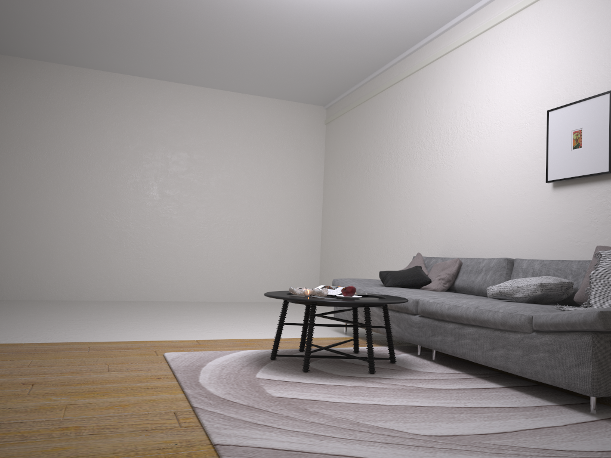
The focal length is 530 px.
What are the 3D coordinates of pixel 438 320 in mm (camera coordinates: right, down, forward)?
(742, 602, 3495)

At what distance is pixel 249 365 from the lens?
3212mm

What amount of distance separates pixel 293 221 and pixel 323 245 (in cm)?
62

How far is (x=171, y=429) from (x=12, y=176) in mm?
6247

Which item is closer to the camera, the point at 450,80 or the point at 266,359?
the point at 266,359

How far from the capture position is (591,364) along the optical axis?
2385 mm

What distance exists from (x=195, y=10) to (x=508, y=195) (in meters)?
3.65

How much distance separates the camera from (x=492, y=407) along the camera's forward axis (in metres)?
2.48

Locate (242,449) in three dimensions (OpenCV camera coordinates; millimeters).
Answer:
(-287, 753, 1805)

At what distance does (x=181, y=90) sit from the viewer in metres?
7.84

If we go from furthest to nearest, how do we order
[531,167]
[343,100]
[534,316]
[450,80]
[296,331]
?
[343,100] > [450,80] > [296,331] > [531,167] > [534,316]

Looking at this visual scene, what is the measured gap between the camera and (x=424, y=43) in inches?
234

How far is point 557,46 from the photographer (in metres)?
4.20

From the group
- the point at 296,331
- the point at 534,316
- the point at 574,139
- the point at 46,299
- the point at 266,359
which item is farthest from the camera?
the point at 46,299

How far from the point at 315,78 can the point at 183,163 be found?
2303mm

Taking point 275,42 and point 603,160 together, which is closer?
point 603,160

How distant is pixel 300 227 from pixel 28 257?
3.84m

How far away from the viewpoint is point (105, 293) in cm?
734

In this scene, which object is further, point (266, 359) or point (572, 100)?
point (572, 100)

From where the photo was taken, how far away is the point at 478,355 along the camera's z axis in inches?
122

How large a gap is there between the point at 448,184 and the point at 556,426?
11.4 feet

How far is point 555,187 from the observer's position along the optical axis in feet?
13.5

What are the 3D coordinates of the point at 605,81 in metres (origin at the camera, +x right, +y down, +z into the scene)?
(1.98, -1.05, 3.75)
